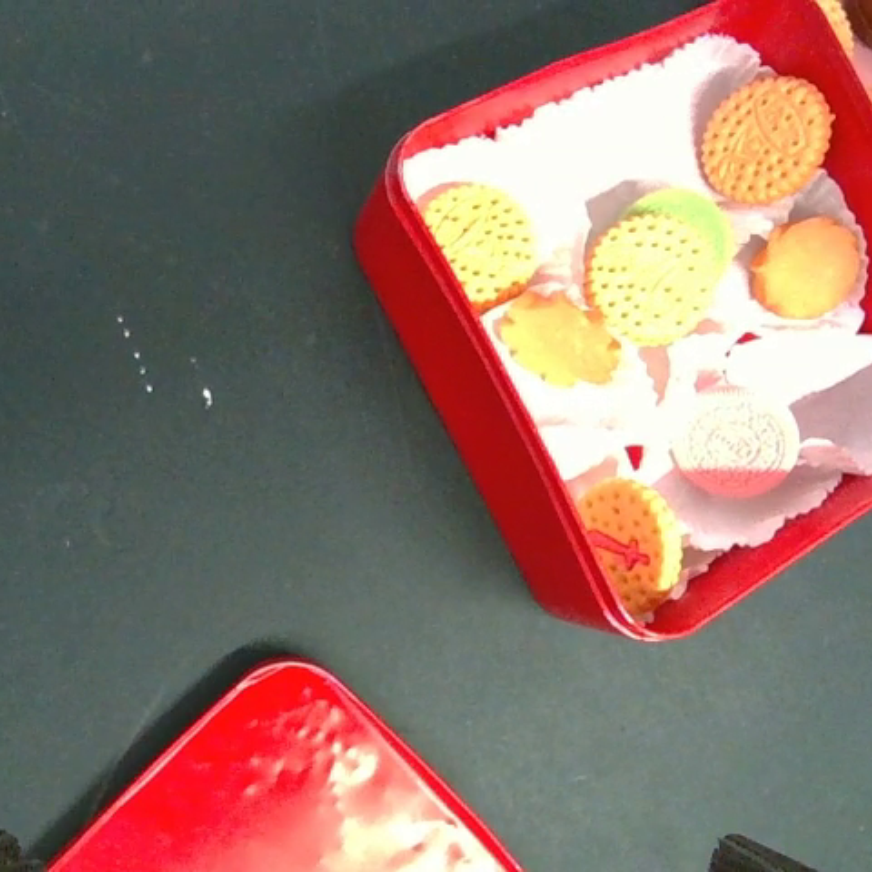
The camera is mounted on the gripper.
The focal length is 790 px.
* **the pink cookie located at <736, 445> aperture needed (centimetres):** 4.3
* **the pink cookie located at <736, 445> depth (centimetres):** 30.2
